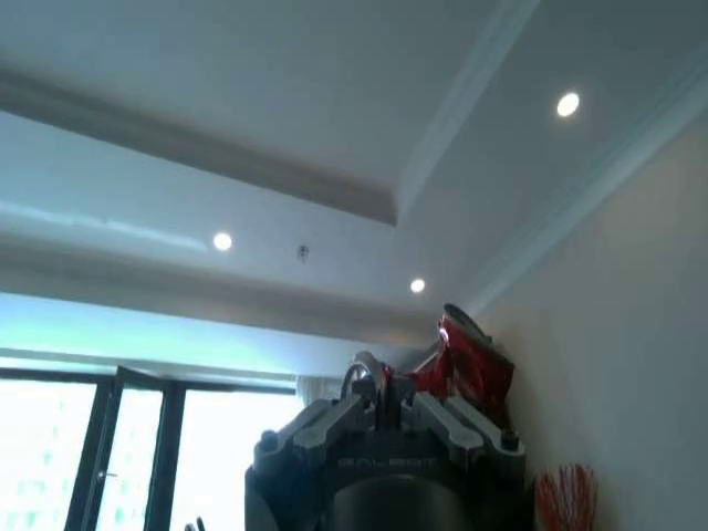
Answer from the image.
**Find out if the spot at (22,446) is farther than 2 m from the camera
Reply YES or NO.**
YES

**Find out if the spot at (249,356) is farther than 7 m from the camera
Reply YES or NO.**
NO

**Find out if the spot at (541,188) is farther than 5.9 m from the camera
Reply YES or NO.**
NO

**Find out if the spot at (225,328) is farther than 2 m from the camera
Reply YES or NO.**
YES

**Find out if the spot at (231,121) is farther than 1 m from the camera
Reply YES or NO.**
YES

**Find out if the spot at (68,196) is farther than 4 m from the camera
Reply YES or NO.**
NO

